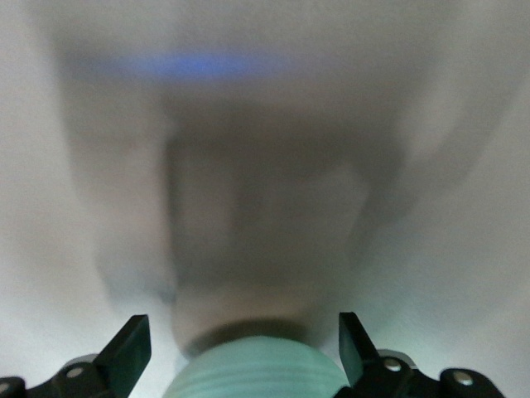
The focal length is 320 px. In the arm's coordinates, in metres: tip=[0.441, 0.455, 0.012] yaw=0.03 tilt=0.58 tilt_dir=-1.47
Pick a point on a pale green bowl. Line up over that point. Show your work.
Pale green bowl: pixel (260, 366)
Spot straight below the gripper: (245, 317)
Gap right in the picture ~ 0.007 m
Gap up in the picture ~ -0.002 m
Picture right, in the arm's axes = (cos(yaw), sin(yaw)) = (cos(0.03), sin(0.03)) = (1.000, 0.030)
Picture up, in the arm's axes = (-sin(yaw), cos(yaw)) = (-0.030, 1.000)
Move = gap right * picture right + gap up * picture up = 0.007 * (1.000, 0.030) + (-0.002) * (-0.030, 1.000) = (0.007, -0.002) m
New position = tip + move = (0.441, 0.455) + (0.007, -0.002) = (0.448, 0.453) m
Distance to move = sqrt(0.007**2 + (-0.002)**2) = 0.007 m
Lined up already (within 0.02 m)? 0.007 < 0.02, so yes
